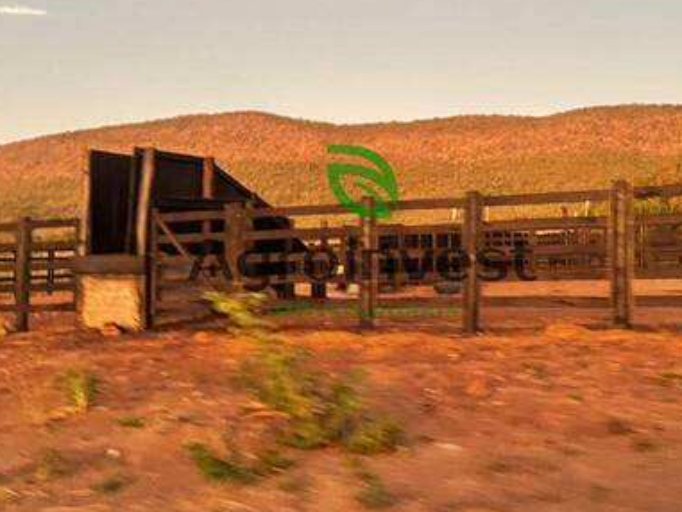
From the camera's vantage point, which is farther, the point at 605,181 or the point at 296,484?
the point at 605,181

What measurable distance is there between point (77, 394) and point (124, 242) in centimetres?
751

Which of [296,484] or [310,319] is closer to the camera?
[296,484]

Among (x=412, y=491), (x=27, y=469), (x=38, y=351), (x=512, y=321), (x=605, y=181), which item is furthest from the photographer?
(x=605, y=181)

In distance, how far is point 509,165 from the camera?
249 ft

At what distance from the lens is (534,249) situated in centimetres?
1178

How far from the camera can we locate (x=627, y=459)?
526cm

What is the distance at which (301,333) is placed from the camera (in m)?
12.3

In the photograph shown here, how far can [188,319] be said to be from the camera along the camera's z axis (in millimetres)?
14397

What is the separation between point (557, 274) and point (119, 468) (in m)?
7.72

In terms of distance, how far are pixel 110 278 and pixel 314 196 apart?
56.4 m

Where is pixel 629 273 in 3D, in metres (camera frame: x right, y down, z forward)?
(3.48, 0.20, 10.86)

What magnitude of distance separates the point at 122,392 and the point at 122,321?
18.8ft

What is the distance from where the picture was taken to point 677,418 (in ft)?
20.3

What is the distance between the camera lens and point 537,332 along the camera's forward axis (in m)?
11.3

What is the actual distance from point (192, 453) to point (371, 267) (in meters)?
6.67

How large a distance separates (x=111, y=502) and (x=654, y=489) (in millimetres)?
2898

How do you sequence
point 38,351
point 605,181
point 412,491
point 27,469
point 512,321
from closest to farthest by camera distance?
point 412,491, point 27,469, point 38,351, point 512,321, point 605,181

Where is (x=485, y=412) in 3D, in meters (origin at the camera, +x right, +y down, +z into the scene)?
(1.07, 1.16, 6.70)

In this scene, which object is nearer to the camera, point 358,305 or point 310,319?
point 358,305

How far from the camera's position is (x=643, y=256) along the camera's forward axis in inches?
864

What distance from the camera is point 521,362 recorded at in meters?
8.85

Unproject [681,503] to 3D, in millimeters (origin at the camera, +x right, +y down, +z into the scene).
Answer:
(1648, 1201, 4385)
